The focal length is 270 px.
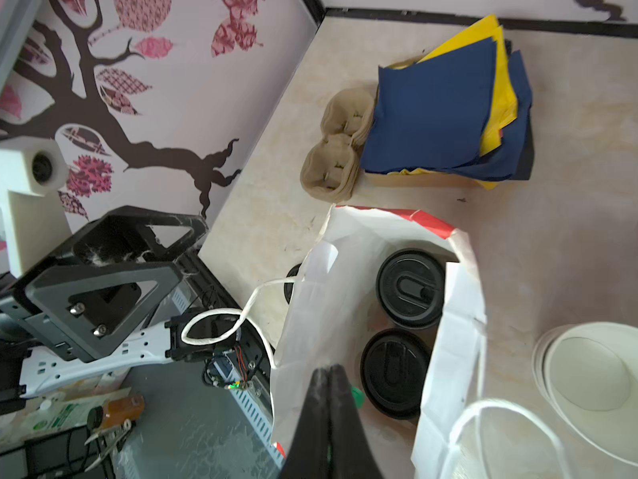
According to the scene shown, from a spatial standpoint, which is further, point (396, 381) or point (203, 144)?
point (203, 144)

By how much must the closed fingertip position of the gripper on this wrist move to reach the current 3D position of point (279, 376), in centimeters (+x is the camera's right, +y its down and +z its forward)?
(-3.7, 6.8, 15.0)

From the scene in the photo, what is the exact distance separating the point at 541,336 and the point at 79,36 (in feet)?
2.81

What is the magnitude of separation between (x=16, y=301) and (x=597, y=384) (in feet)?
1.56

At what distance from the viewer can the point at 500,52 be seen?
0.39 metres

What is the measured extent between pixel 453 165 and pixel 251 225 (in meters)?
0.47

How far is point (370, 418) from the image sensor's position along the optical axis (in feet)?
1.01

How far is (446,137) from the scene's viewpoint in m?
0.41

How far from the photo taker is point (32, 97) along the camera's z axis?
47.3 centimetres

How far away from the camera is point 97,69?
20.04 inches

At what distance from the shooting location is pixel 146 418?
2.367ft

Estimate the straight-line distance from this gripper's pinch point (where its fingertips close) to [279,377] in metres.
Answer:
0.17

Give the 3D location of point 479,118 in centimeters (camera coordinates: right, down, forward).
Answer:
(24.4, -17.3, 39.3)

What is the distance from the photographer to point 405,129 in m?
0.46

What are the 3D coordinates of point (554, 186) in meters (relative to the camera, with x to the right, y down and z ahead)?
(0.338, -0.072, 0.370)

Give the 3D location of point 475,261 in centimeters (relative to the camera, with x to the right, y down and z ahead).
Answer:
(11.1, 1.4, 18.7)

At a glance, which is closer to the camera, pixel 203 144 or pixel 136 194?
pixel 136 194

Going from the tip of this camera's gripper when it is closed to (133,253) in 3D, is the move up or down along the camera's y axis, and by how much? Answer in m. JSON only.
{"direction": "up", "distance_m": 0.034}

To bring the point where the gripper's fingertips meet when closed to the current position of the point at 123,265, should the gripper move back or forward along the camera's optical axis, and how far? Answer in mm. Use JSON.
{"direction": "forward", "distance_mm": 93}

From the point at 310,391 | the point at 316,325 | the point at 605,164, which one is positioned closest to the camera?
the point at 310,391

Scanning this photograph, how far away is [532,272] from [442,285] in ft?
0.59

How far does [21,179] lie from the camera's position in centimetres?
17.7

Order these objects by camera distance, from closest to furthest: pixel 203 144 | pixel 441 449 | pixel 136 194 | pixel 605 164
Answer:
pixel 441 449 → pixel 605 164 → pixel 136 194 → pixel 203 144

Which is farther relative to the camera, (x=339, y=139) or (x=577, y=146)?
(x=339, y=139)

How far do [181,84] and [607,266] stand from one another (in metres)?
0.82

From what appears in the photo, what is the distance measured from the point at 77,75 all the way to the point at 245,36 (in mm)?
358

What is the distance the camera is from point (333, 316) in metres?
0.31
